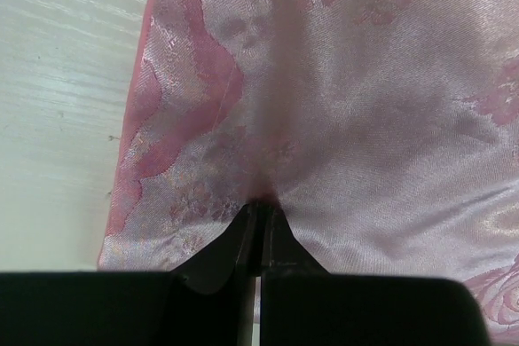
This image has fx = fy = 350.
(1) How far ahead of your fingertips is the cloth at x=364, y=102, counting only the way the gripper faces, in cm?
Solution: Depth-wise, along the approach, the cloth at x=364, y=102 lies in front of the fingers by 1.1 centimetres.
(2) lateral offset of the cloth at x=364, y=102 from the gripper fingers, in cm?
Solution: The side-to-side move that centers the gripper on the cloth at x=364, y=102 is 3.6 centimetres right.
